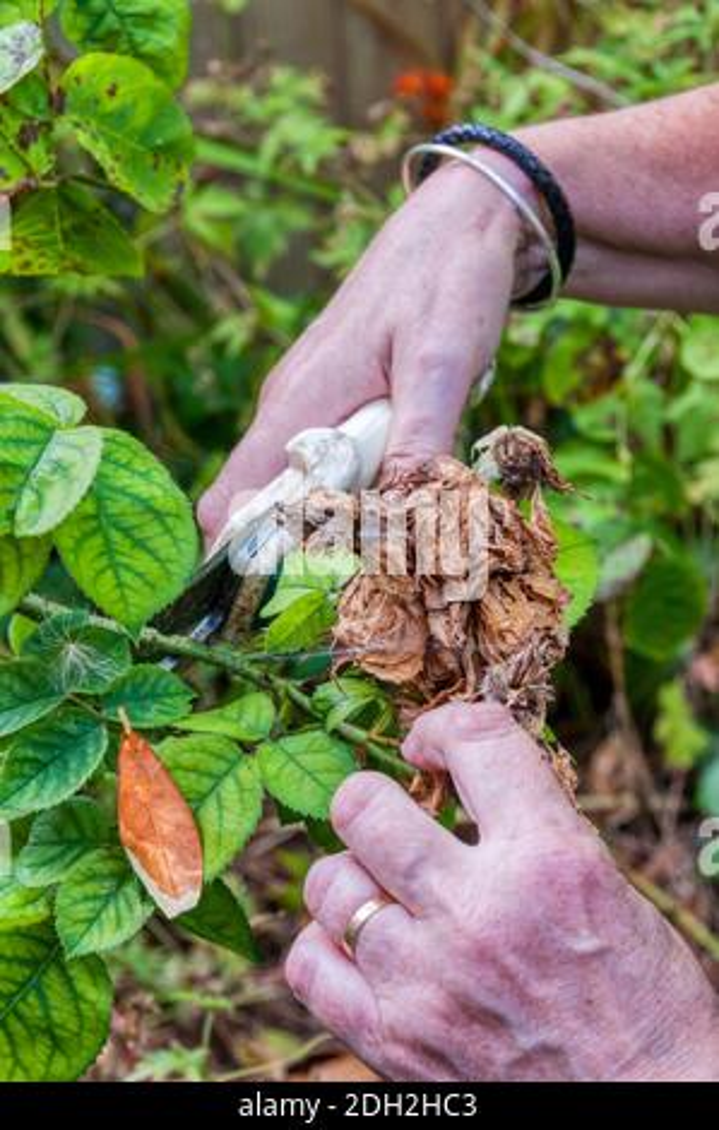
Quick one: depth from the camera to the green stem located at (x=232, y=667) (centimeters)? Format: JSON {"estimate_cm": 85.0}
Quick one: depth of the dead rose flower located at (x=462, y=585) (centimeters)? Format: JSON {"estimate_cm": 79.0}
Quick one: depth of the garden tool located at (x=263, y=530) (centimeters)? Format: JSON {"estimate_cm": 86.2}
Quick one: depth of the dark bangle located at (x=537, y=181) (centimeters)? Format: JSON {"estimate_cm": 103.7}
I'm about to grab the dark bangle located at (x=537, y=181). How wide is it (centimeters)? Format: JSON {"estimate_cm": 7.4}
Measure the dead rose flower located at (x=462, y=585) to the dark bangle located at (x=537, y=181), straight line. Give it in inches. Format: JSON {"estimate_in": 11.9}
